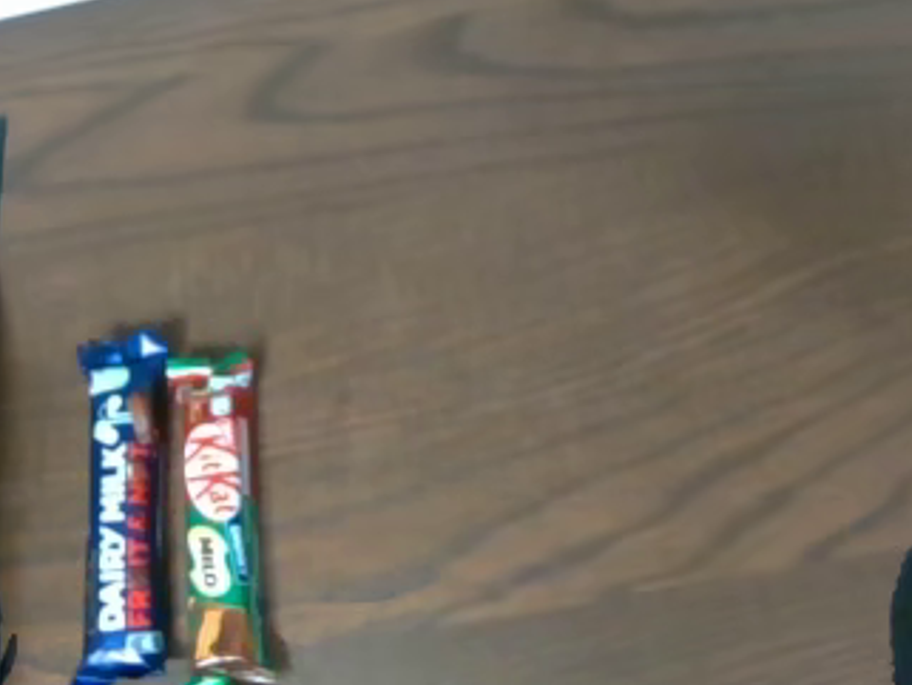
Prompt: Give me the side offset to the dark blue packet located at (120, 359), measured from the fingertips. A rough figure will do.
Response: left: 14 cm

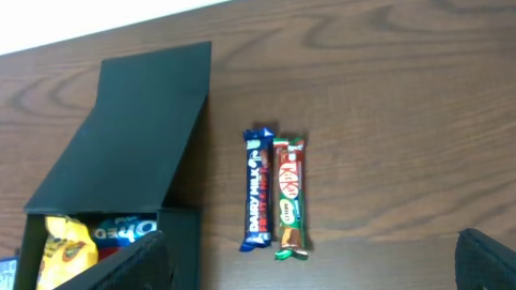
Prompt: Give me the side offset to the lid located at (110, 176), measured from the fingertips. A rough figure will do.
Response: left: 24 cm

